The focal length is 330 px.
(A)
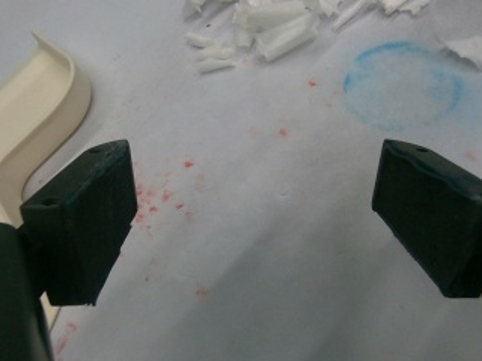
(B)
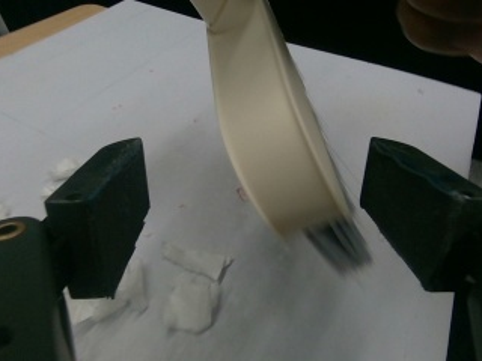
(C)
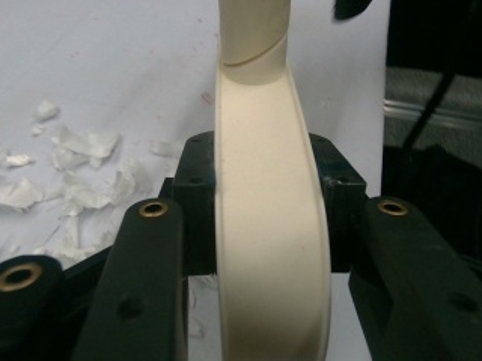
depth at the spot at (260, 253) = 8 centimetres
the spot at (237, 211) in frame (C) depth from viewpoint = 8 centimetres
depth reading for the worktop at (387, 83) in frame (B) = 37 centimetres
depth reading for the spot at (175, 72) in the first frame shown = 18 centimetres
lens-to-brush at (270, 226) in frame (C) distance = 8 centimetres
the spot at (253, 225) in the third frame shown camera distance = 8 centimetres
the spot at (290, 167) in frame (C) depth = 9 centimetres
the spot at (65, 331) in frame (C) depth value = 6 centimetres
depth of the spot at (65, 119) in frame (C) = 28 centimetres
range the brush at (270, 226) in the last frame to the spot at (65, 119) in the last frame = 27 centimetres
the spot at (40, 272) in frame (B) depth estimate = 6 centimetres
